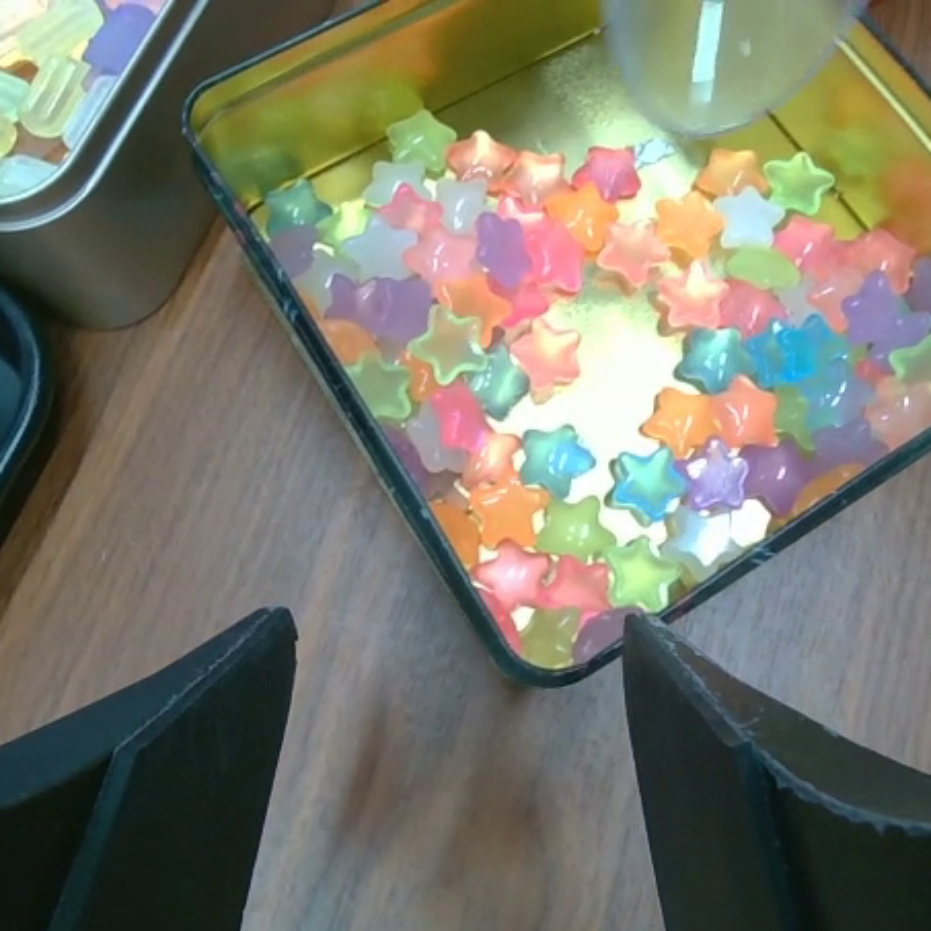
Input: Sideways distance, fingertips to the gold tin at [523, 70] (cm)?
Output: It's 1.6 centimetres to the right.
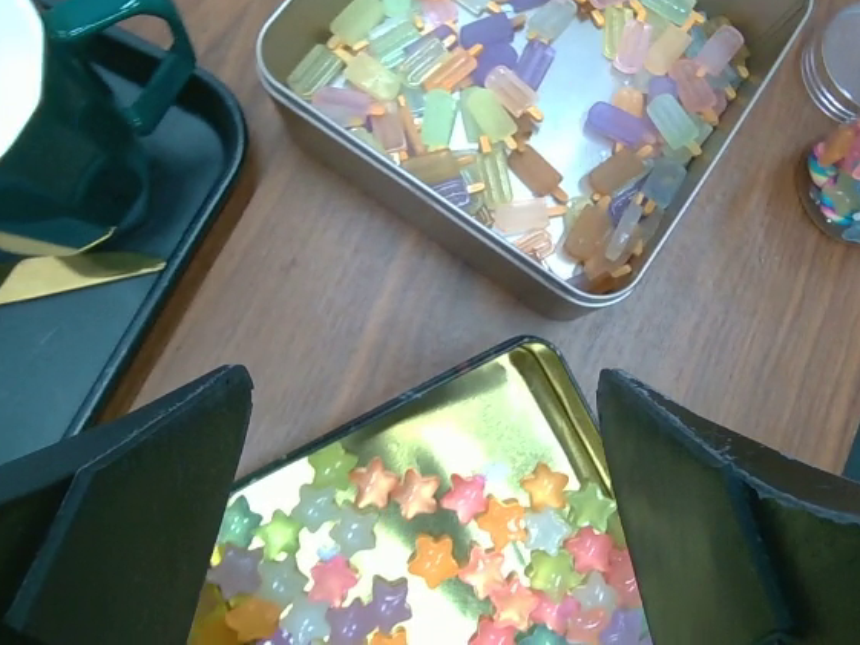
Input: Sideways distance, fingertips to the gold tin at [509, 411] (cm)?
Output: It's 3.3 centimetres to the right.
